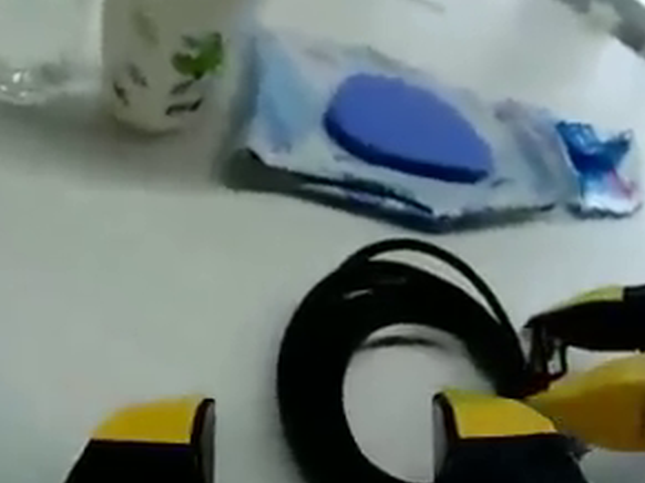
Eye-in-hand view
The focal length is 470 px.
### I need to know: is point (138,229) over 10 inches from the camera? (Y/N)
N.

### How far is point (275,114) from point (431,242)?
Around 3.7 inches, point to point.

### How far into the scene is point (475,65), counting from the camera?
I'd estimate 15.7 inches.

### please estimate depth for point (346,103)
I'd say 9.5 inches.

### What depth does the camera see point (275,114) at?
Estimated at 8.4 inches.

